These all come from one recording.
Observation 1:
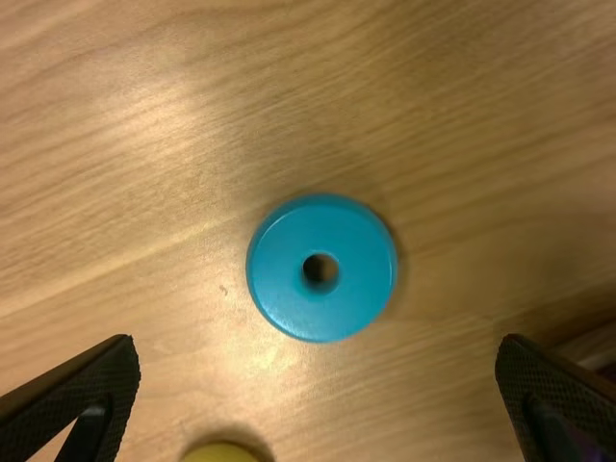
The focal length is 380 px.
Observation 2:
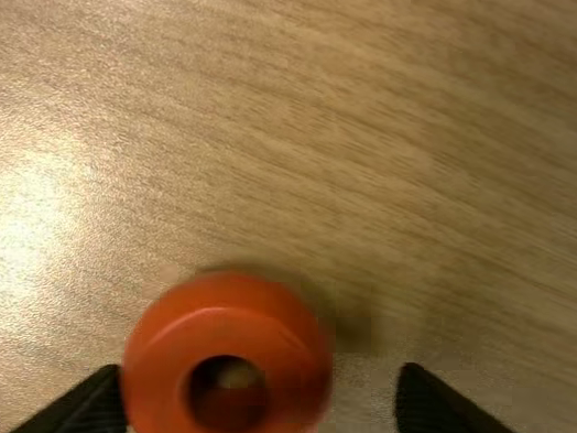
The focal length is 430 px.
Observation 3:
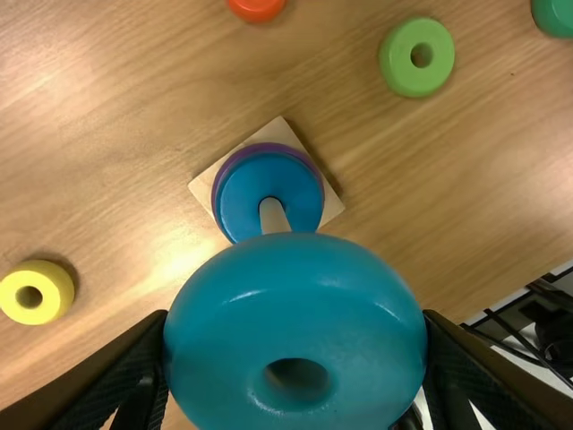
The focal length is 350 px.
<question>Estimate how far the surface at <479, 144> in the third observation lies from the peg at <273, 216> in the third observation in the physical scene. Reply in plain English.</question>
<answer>The distance is about 200 millimeters.</answer>
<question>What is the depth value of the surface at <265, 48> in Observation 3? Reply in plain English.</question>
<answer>The depth is 252 millimeters.</answer>
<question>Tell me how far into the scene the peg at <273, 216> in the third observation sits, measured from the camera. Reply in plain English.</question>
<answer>That's 182 millimeters.</answer>
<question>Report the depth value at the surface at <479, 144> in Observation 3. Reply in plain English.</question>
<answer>283 millimeters, roughly.</answer>
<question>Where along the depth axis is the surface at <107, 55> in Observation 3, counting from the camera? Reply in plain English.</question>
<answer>242 millimeters, roughly.</answer>
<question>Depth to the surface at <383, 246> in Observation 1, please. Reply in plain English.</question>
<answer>I'd estimate 149 millimeters.</answer>
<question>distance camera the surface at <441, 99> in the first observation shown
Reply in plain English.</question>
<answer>Looks like 159 millimeters.</answer>
